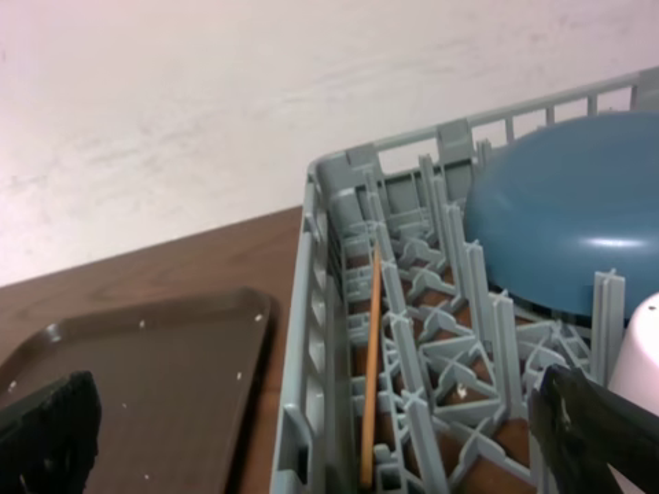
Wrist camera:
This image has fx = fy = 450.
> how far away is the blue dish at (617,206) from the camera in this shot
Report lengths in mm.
255 millimeters
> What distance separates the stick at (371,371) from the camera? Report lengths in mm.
300 millimeters
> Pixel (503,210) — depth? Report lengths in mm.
297 millimeters
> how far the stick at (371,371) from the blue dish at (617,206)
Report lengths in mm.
176 millimeters
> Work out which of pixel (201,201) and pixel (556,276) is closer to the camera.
pixel (556,276)
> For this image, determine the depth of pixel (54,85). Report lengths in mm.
534 millimeters
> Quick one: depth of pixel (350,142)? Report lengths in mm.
583 millimeters
